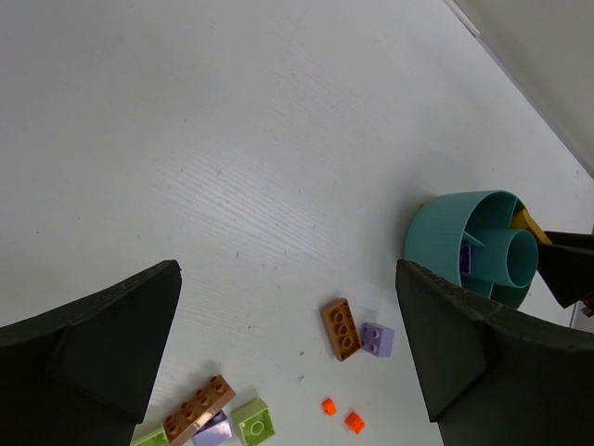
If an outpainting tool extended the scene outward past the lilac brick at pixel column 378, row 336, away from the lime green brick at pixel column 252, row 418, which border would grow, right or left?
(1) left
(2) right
(2)
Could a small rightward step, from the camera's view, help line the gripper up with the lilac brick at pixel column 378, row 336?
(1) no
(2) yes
(2)
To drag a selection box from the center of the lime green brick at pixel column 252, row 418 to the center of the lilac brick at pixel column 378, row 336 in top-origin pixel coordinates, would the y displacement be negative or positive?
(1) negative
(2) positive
(1)
